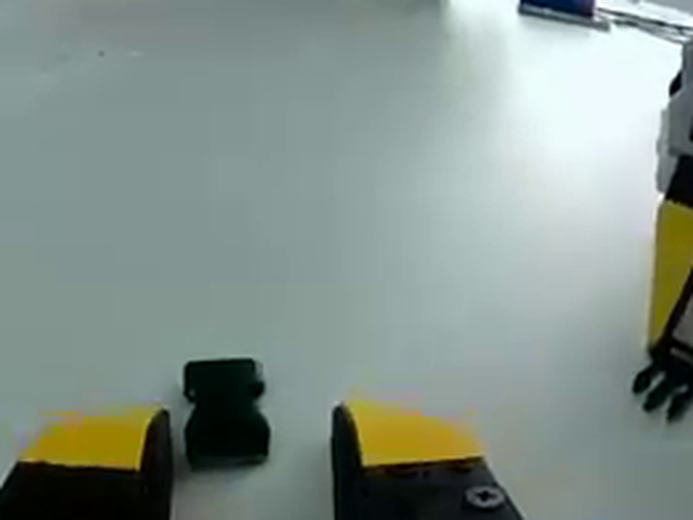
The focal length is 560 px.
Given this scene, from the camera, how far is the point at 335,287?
0.193 meters

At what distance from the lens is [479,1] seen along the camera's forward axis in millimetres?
871

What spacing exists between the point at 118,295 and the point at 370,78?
0.953 ft

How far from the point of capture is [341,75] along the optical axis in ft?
1.338

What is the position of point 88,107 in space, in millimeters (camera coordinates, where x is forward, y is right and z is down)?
(316, -159, -93)

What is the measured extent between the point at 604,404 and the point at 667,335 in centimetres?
3.3

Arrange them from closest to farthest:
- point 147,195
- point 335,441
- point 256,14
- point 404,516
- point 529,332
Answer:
1. point 404,516
2. point 335,441
3. point 529,332
4. point 147,195
5. point 256,14

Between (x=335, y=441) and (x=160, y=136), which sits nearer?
(x=335, y=441)

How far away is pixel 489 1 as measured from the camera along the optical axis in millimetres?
875

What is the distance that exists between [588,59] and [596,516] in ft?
1.778

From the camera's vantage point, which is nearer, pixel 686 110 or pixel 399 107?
pixel 686 110

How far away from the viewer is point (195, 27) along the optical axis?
21.16 inches

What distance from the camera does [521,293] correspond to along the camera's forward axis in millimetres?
199

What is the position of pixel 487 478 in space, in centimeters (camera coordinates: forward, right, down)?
(9.4, 2.6, 3.9)

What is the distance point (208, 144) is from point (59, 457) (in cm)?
22.4

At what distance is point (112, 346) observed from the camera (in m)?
0.155

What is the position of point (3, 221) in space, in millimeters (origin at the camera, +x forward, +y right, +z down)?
(200, -138, -11)

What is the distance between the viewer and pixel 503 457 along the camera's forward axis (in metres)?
0.138

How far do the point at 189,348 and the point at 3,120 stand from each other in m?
0.231

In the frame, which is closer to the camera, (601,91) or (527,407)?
(527,407)

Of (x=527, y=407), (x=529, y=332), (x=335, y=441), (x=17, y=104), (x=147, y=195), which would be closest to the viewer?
(x=335, y=441)

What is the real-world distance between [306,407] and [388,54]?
0.402 metres

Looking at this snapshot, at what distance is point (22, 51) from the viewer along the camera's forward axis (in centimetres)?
42.3
